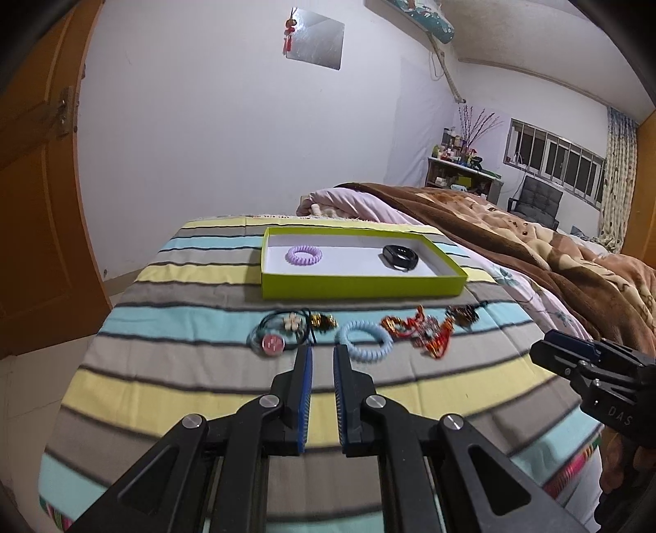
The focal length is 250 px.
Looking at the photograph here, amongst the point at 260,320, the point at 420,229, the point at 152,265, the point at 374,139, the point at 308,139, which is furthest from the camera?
the point at 374,139

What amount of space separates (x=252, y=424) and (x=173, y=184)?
131.5 cm

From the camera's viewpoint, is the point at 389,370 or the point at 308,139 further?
the point at 308,139

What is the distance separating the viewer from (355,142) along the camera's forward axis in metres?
1.56

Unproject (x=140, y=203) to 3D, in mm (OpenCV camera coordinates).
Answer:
(-903, -405, 938)

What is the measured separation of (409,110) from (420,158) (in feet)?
1.73

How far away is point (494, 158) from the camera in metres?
1.96

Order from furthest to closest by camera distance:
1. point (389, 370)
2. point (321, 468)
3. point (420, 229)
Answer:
point (420, 229)
point (389, 370)
point (321, 468)

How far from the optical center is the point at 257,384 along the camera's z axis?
0.625 feet

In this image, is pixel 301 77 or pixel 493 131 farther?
pixel 493 131

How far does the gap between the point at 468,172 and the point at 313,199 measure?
2.14 metres

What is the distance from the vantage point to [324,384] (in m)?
0.20

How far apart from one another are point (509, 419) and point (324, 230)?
1.217 ft

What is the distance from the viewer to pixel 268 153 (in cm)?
124.3

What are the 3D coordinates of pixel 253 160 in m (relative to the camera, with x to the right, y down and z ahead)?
(-0.390, -0.686, 1.217)

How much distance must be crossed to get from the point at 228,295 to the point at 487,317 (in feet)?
1.13

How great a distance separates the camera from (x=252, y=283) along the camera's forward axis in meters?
0.31

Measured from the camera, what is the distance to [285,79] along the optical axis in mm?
1036

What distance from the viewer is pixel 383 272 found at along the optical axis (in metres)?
0.36

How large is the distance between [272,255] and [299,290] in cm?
11.9

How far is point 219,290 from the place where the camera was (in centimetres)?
29.0

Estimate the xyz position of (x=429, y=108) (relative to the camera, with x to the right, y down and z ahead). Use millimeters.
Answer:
(994, -1712, 1818)

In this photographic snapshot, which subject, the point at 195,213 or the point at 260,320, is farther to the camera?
the point at 195,213
